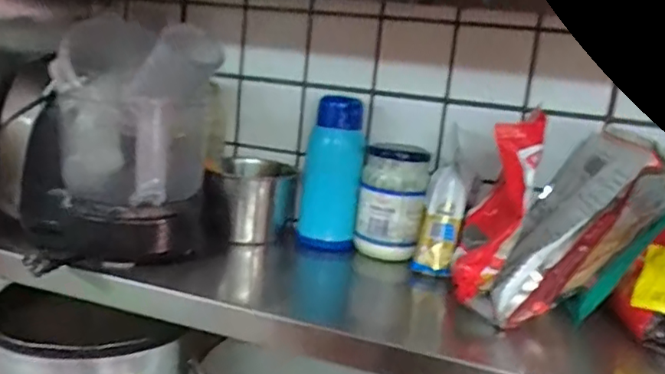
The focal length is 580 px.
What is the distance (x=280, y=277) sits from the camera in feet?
2.67

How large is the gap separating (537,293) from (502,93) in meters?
0.28

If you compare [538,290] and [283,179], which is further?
[283,179]

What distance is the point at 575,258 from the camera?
1.900 feet

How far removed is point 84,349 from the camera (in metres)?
0.68

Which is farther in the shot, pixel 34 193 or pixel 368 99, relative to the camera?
pixel 368 99

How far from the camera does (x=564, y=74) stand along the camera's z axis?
28.19 inches

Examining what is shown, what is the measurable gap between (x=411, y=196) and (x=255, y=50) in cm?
31.2

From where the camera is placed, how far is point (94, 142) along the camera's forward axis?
0.63 m

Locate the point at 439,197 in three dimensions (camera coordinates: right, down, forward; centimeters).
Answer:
(12.9, 1.2, 70.0)

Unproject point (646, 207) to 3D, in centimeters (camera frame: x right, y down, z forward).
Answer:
(34.3, 2.2, 63.4)

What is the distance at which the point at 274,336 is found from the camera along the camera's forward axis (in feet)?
1.93

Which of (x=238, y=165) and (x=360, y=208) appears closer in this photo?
(x=360, y=208)

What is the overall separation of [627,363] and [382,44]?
0.48 meters

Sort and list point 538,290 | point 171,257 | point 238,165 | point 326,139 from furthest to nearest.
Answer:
1. point 238,165
2. point 326,139
3. point 171,257
4. point 538,290

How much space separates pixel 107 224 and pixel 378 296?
343 millimetres

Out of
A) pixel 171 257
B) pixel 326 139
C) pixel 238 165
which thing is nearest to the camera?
pixel 171 257

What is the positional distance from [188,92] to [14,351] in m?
0.36

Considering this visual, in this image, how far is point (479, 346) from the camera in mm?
617

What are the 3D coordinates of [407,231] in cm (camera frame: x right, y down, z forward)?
(9.5, 5.7, 74.2)

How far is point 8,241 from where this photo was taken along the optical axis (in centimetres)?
73.1

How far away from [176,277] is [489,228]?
0.37 meters

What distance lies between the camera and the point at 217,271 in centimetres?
74.4
